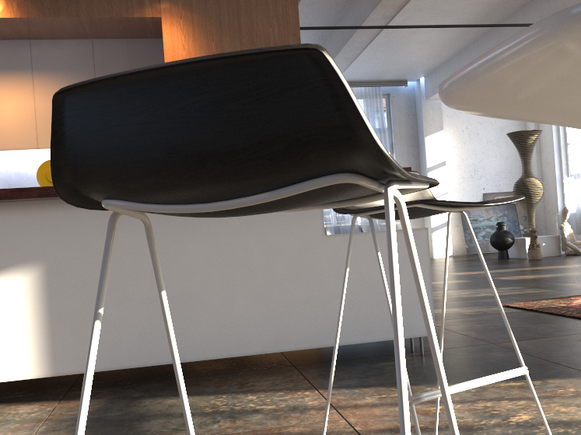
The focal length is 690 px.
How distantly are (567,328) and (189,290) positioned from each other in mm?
2251

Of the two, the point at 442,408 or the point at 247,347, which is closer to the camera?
the point at 442,408

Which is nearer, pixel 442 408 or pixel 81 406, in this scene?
pixel 81 406

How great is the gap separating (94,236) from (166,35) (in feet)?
8.69

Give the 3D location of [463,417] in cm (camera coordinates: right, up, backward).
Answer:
(59, -68, -230)

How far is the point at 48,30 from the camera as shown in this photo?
5.59 meters

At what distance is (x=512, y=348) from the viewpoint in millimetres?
3504

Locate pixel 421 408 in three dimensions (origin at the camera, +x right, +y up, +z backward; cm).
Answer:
(47, -70, -246)

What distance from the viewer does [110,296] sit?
10.6ft

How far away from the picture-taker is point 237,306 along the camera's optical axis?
10.9ft

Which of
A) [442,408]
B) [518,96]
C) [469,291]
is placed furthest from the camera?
[469,291]

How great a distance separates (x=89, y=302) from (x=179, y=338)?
1.44 ft

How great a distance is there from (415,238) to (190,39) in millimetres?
2843

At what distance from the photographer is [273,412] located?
2603 millimetres

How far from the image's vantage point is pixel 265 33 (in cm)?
553

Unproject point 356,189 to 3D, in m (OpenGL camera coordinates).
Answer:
(0.07, 0.03, -0.74)

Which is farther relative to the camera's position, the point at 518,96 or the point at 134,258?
the point at 134,258

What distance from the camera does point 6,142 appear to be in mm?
5723

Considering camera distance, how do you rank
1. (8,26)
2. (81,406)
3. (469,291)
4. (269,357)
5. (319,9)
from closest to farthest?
(81,406)
(269,357)
(8,26)
(469,291)
(319,9)

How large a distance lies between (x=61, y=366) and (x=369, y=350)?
1603 mm

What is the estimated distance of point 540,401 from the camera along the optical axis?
7.96ft

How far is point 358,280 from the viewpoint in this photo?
3.41m

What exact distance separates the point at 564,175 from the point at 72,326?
13691 mm
